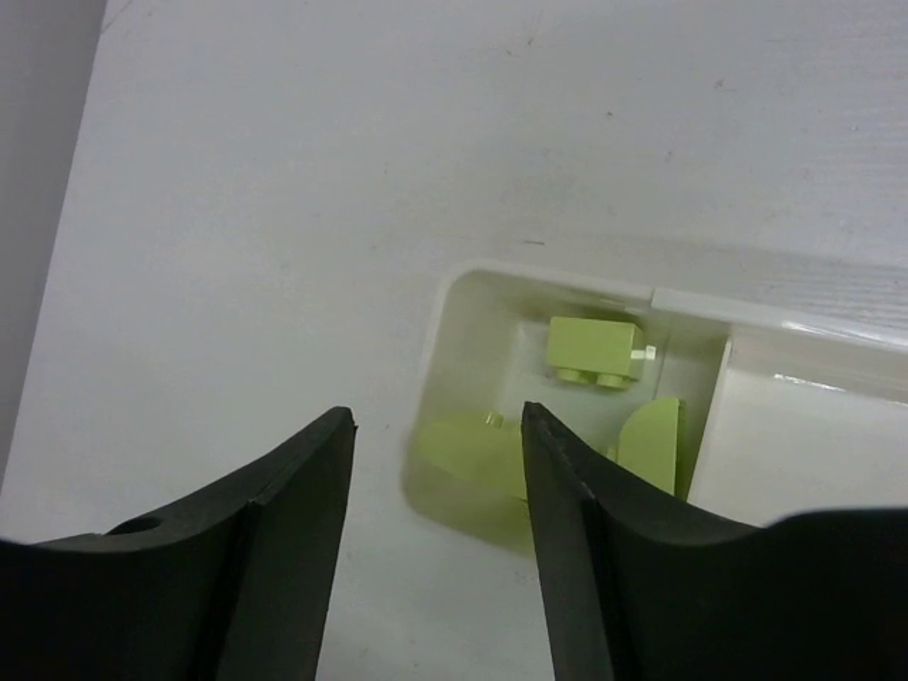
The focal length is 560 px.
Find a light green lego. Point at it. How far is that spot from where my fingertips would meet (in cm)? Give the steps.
Where the fingertips would meet: at (437, 417), depth ~ 14.9 cm
Light green lego: at (590, 351), depth ~ 20.6 cm
Ahead = object depth - fingertip depth = 20.6 - 14.9 = 5.7 cm
Right of the fingertips ~ 5.4 cm
Down from the fingertips ~ -1.7 cm
Distance = sqrt(ahead**2 + right**2 + down**2) = sqrt(5.7**2 + 5.4**2 + (-1.7)**2) = 8.0 cm
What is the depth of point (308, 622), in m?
0.105
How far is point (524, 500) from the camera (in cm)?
18.9
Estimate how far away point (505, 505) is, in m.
0.193
